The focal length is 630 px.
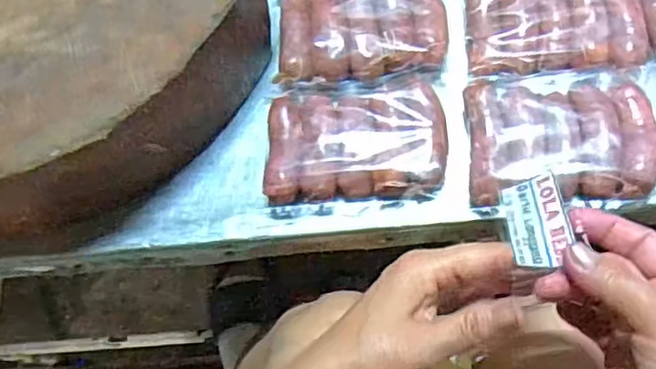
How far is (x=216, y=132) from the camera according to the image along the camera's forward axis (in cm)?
49.6

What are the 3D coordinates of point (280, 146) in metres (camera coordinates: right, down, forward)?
(-0.032, -0.027, 0.460)

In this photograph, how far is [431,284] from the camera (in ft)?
1.101

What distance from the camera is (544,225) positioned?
13.98 inches

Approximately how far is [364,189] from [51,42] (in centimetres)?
23.0

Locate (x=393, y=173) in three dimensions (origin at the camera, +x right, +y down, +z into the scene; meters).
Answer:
(0.047, -0.008, 0.437)

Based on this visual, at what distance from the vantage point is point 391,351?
0.318 meters

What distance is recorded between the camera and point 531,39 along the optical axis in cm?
45.8

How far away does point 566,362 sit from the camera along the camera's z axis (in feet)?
1.378

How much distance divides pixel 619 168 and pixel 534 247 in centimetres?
11.6

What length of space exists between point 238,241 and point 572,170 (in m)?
0.245

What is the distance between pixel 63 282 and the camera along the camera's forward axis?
1217mm

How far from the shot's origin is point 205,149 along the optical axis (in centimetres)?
49.5

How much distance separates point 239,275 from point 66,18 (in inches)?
20.10

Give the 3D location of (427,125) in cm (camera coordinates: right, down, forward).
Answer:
(7.3, -4.2, 44.8)

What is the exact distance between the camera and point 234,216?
1.551 feet
